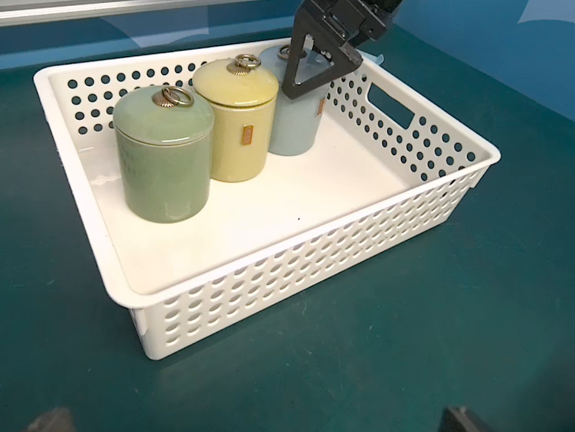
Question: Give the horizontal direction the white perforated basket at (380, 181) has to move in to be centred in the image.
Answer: left

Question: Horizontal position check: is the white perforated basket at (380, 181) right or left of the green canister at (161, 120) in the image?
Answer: right

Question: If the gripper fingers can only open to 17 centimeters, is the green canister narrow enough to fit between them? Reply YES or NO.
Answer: YES

